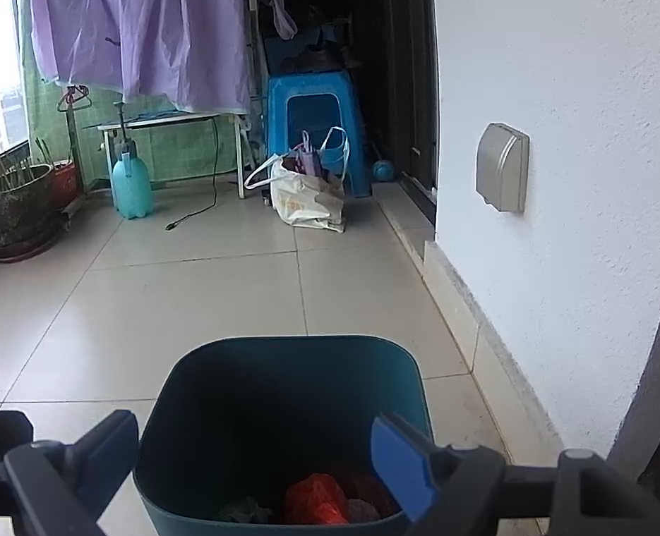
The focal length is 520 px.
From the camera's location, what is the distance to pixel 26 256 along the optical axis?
1431mm

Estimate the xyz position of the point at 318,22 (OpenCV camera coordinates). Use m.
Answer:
(-0.024, -0.941, 1.845)

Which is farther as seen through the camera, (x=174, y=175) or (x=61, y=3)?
(x=174, y=175)

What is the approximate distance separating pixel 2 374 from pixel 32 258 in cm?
64.4

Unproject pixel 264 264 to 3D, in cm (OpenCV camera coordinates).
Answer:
(-16.5, -1.0, 130.6)

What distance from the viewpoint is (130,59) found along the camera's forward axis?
1438 mm

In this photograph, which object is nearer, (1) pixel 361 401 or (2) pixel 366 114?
(1) pixel 361 401

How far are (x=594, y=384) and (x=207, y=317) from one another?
78.2 centimetres

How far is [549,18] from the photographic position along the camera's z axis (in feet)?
1.70

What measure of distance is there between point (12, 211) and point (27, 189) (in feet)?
0.28

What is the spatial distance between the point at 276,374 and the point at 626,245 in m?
0.37

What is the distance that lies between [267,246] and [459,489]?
4.414ft

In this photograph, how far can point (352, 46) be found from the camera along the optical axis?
1.73 m

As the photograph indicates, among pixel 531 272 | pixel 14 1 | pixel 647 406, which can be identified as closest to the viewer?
pixel 647 406

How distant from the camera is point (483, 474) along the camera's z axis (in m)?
0.08

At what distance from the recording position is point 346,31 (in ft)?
6.46

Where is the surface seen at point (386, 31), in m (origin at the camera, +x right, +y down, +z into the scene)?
(0.203, -0.782, 1.595)

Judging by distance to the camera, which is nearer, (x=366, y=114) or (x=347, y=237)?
(x=347, y=237)

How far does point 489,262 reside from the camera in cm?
84.2

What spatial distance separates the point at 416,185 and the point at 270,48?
2.331 ft

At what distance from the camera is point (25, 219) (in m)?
1.41

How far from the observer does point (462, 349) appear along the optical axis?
92.9 centimetres

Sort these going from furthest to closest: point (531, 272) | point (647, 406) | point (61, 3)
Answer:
point (61, 3) > point (531, 272) > point (647, 406)
